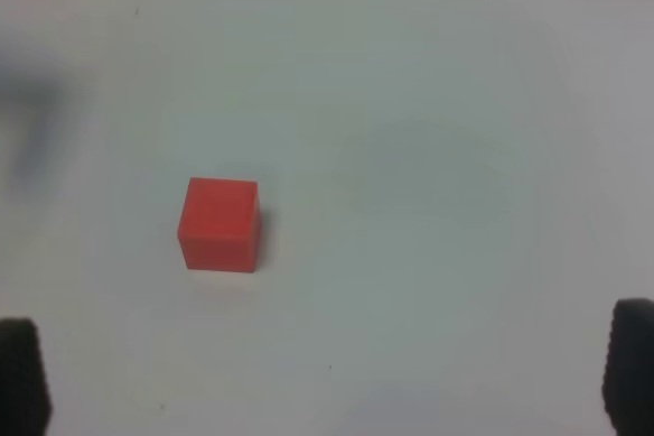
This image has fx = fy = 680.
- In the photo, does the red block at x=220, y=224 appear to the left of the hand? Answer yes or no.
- yes
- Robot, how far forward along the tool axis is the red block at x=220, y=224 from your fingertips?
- About 20 centimetres along the axis.
